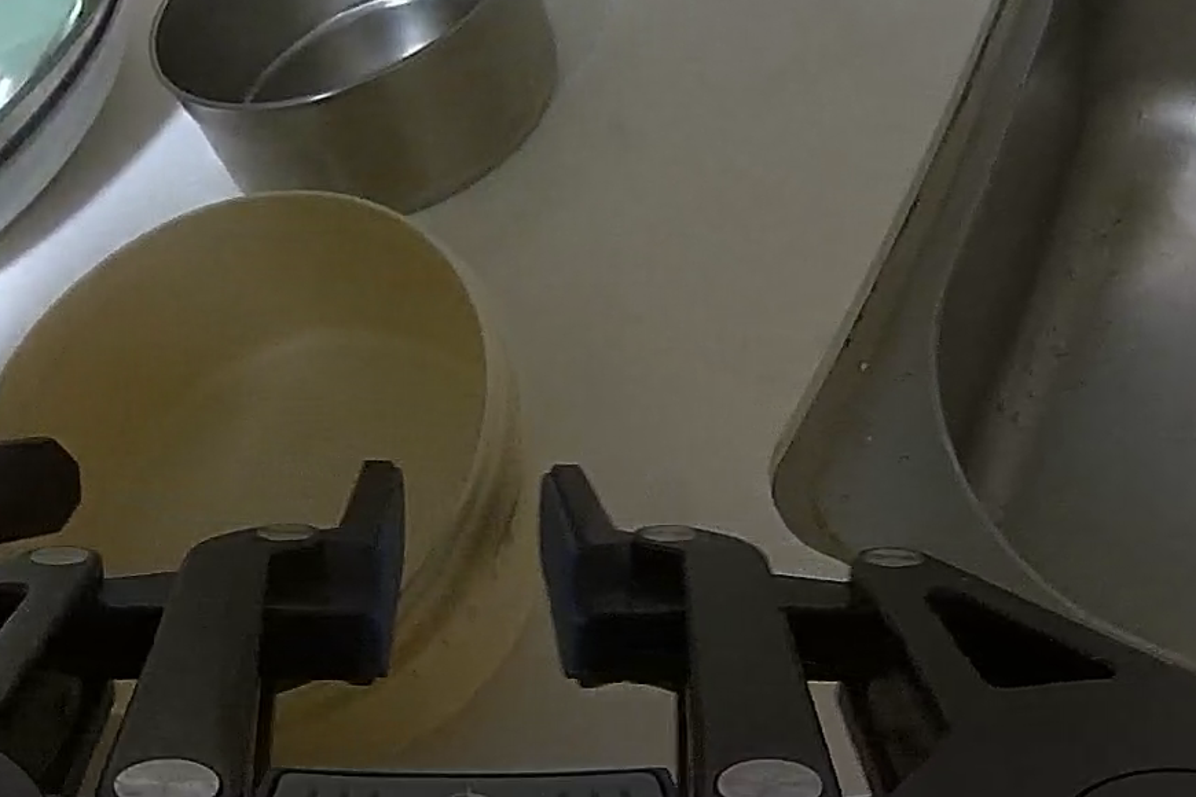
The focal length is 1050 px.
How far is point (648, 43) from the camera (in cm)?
30.1
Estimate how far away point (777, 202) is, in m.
0.249
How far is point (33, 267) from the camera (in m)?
0.316
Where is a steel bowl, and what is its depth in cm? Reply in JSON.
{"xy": [358, 39], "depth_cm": 33.4}
